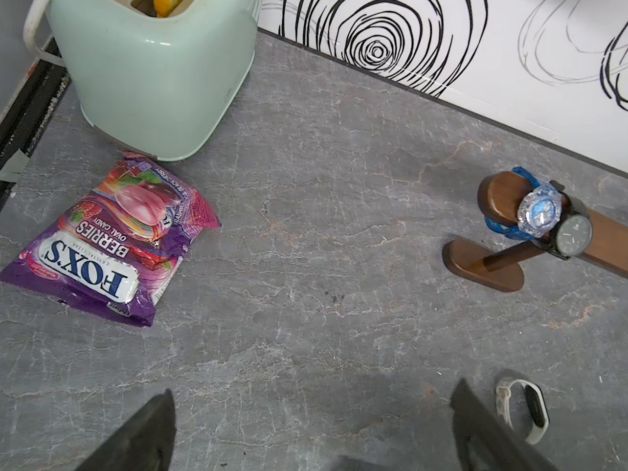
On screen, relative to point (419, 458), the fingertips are higher.
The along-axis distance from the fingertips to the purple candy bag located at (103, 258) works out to 18 centimetres.
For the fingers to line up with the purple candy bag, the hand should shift 18 centimetres left.
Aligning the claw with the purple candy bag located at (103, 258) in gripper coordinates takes 18 centimetres left and 7 centimetres down.
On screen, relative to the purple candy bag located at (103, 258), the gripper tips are lower.
